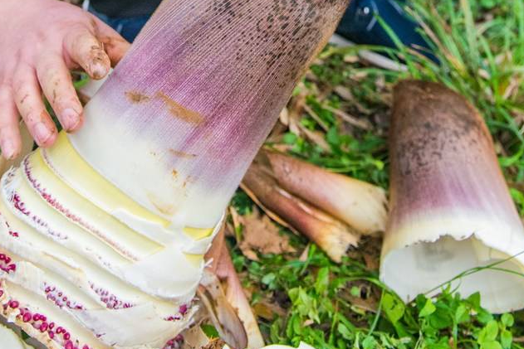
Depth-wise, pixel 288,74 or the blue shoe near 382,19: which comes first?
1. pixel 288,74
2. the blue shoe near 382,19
1.

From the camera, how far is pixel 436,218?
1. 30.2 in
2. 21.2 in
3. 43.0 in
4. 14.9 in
1.

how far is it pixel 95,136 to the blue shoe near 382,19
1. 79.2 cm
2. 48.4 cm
2.

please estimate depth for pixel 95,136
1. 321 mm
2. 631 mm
2.

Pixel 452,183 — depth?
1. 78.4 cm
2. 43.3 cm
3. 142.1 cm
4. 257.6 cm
1.

